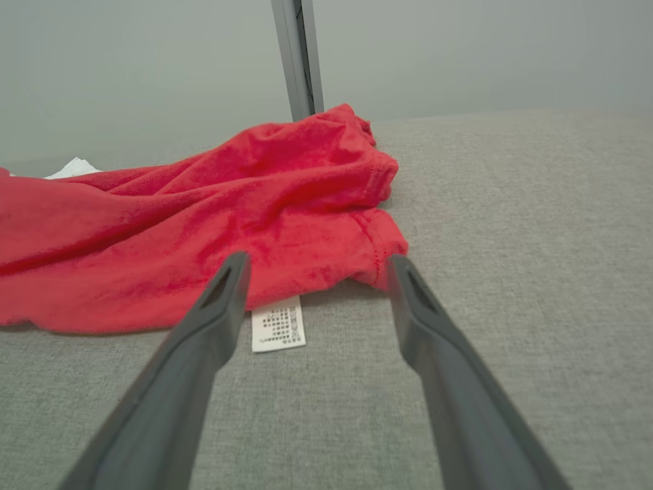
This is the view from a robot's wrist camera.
From where the picture was taken, the spot at (82, 55) is about 60.5 cm away.
The depth of the spot at (437, 360) is 7.2 cm.
Straight-line distance, the spot at (82, 55) to the spot at (100, 19): 8.2 cm.
Relative to the camera, the spot at (411, 458) sits at a depth of 12.3 cm.
The 3D distance between the spot at (411, 458) and the spot at (439, 47) comes to 60.9 cm.
